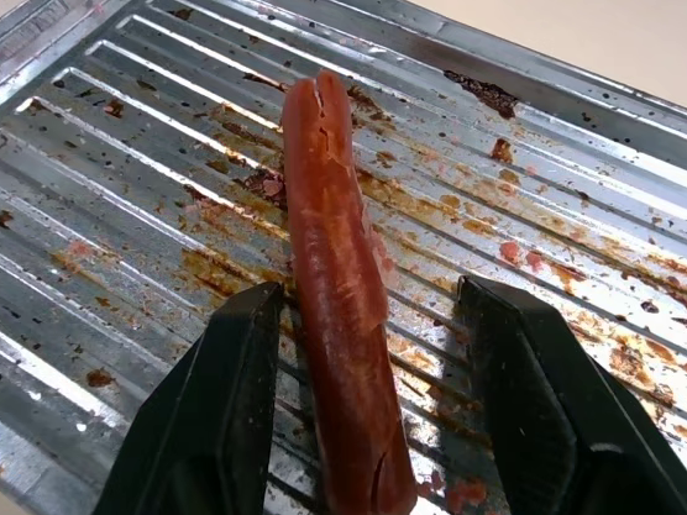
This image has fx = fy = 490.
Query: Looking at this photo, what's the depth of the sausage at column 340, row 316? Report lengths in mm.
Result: 88 mm
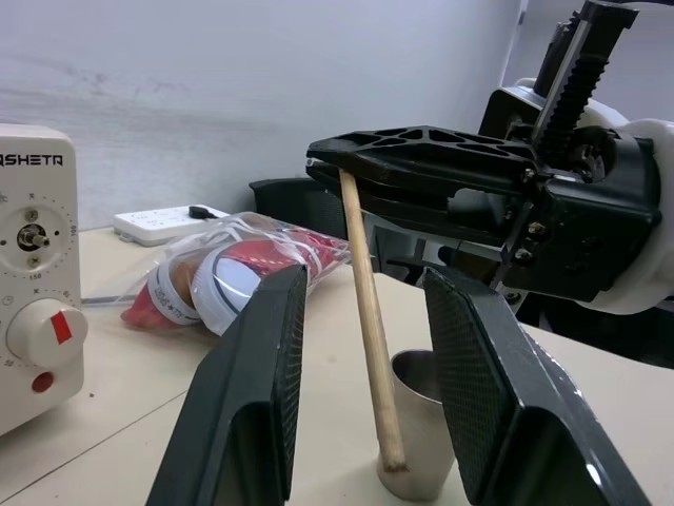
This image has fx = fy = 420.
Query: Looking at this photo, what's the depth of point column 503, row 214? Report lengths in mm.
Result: 127 mm
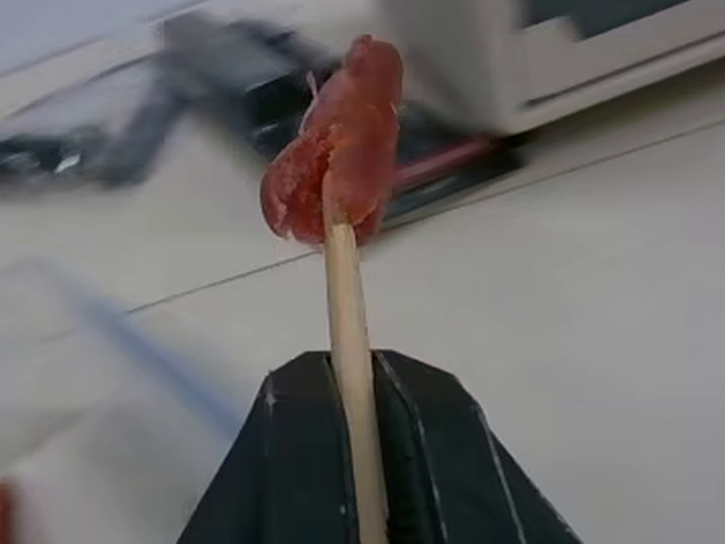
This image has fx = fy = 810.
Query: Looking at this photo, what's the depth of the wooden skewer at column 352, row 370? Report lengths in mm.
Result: 89 mm
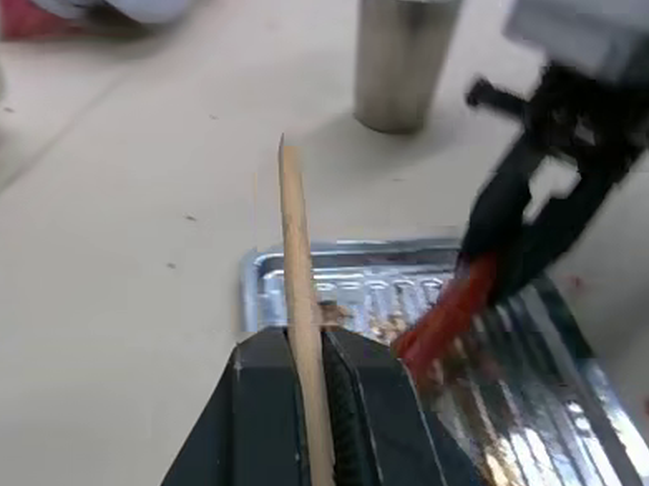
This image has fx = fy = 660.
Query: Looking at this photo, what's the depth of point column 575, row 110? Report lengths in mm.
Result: 261 mm
